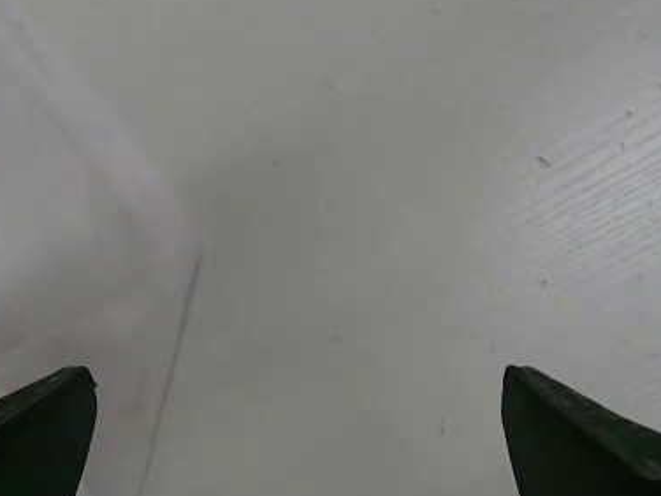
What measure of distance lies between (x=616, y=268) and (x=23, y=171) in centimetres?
22.8

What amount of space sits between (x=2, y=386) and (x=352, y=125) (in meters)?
0.161

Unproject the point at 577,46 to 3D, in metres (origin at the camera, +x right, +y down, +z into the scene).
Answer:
(0.082, -0.066, 0.234)

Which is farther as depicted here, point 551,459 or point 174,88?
point 174,88

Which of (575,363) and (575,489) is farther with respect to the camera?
(575,363)

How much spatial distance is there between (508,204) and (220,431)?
0.407 ft

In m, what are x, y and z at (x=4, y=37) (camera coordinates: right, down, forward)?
(-0.142, -0.091, 0.303)

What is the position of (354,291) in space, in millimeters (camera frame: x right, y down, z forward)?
(8, 15, 234)

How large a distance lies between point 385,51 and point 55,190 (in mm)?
140

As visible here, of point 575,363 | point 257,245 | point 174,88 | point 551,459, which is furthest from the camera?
point 174,88

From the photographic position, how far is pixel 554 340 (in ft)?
0.699

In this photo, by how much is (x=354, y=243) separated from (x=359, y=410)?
5.7 cm

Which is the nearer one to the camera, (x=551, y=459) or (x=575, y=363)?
(x=551, y=459)

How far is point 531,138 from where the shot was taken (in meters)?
0.231

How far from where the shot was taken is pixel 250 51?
0.268 metres

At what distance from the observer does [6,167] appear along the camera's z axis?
0.286 meters

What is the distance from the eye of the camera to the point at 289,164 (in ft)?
0.827

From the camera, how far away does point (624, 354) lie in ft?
0.677

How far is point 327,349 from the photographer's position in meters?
0.231

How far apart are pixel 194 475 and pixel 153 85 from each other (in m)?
0.151

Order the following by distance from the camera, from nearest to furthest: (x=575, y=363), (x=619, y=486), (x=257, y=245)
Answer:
(x=619, y=486) → (x=575, y=363) → (x=257, y=245)

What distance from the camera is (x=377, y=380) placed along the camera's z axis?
0.224 meters

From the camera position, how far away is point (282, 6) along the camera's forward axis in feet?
0.883
